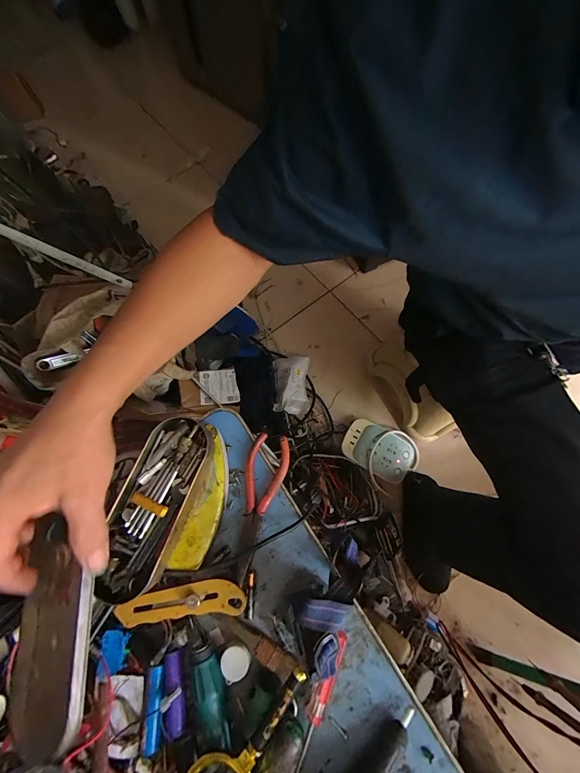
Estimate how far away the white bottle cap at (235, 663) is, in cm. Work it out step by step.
Opposite edges: (235, 644), (235, 683)
True size: about 4.0 cm
Size in the image = 683 - 644 = 39 px
Focal length: about 310 px
Depth = focal length * true size / size in the image = 310 * 4.0 / 39 = 31.8 cm
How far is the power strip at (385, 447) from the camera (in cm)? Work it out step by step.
Opposite edges: (344, 435), (416, 467)
True size: about 20.8 cm
Size in the image = sqrt((416 - 344)^2 + (467 - 435)^2) = 79 px
Depth = focal length * true size / size in the image = 310 * 20.8 / 79 = 81.6 cm
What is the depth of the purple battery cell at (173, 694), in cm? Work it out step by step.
Opposite edges: (175, 649), (174, 740)
True size: about 9.1 cm
Size in the image = sqrt((175 - 174)^2 + (740 - 649)^2) = 91 px
Depth = focal length * true size / size in the image = 310 * 9.1 / 91 = 31.0 cm
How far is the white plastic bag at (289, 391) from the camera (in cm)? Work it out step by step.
Opposite edges: (298, 355), (298, 418)
True size: about 17.7 cm
Size in the image = 418 - 355 = 63 px
Depth = focal length * true size / size in the image = 310 * 17.7 / 63 = 87.1 cm
